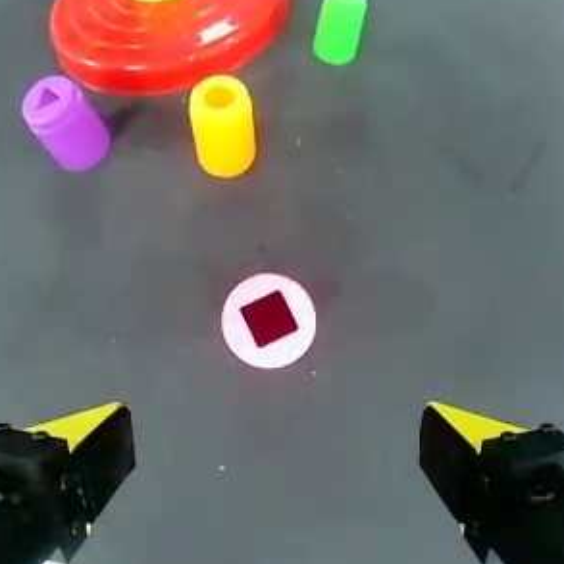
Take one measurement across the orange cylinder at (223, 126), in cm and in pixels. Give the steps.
True span ≈ 2.9 cm
Edges: (191, 129), (255, 124)
Span in the image = √((255 - 191)² + (129 - 124)²) = 64 px
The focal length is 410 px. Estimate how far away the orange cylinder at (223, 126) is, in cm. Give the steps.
Distance = focal length × true span / span in the image = 410 × 2.9 / 64 = 18.6 cm
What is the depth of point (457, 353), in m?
0.204
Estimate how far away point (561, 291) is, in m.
0.215
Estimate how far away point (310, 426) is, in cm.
19.2
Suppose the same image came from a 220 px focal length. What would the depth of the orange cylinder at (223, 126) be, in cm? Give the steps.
Distance = focal length × true span / span in the image = 220 × 2.9 / 64 = 10.0 cm
